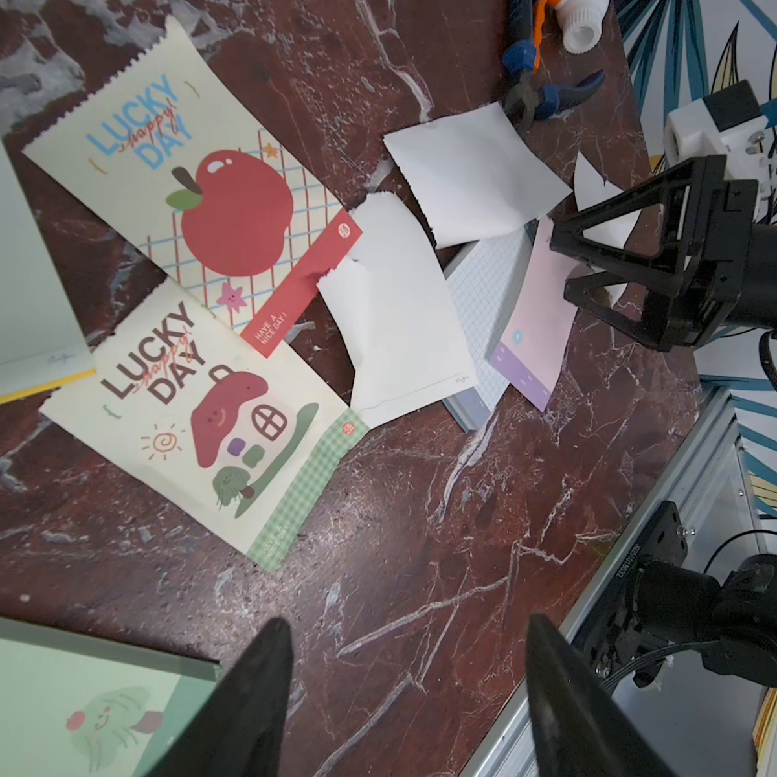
Operator: When you look at this photo, can you tell me which of the two, the metal rail or the house page, is positioned farther away from the camera that took it? Reply in plain English.
Robot: It's the metal rail.
Operator: Please, the length of the house page? Reply in plain English.
Robot: Probably 122 millimetres.
Operator: What is the distance between the metal rail near x=680, y=471 and the house page near x=216, y=417, measured point to point? Reply in plain English.
Robot: roughly 516 millimetres
